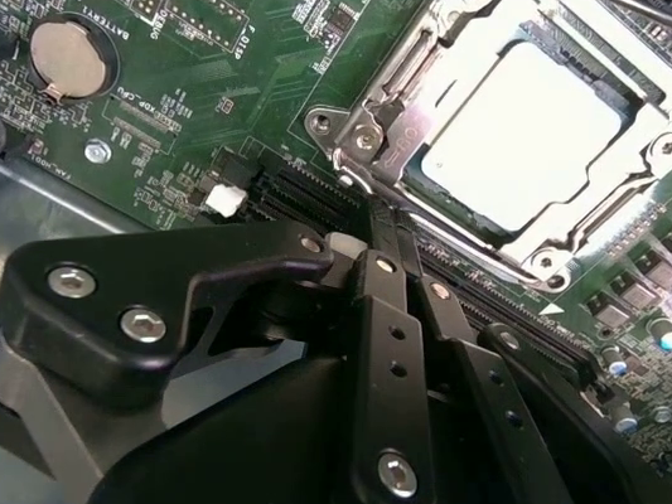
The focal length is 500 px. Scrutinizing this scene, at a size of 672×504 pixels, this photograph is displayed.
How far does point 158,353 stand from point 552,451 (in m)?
0.077

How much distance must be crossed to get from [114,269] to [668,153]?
14.1cm

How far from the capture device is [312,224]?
0.155 metres

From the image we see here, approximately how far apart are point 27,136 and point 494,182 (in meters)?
0.139

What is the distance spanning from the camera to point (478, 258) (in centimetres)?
16.2

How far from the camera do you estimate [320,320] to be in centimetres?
11.3

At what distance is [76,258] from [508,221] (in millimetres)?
117

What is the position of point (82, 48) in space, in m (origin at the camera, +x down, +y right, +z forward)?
(-0.054, -0.067, 0.132)

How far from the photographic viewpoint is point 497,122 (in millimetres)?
133

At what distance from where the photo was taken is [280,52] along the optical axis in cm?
13.5

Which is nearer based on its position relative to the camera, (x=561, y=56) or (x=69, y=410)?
(x=69, y=410)

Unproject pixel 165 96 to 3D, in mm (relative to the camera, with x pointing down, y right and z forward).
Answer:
(-44, -49, 144)

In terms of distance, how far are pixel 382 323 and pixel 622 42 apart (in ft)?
0.322

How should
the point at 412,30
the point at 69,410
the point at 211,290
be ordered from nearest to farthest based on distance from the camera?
the point at 69,410 → the point at 211,290 → the point at 412,30

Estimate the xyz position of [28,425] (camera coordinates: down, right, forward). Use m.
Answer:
(0.025, -0.044, 0.071)

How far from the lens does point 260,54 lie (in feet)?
0.446

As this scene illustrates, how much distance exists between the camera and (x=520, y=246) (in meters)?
0.154

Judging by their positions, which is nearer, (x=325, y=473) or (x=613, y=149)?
(x=325, y=473)

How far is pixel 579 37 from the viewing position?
12.4 centimetres

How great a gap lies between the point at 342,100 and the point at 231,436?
102 mm

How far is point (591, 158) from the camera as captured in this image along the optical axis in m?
0.137

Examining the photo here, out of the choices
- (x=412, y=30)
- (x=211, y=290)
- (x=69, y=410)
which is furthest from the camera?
(x=412, y=30)
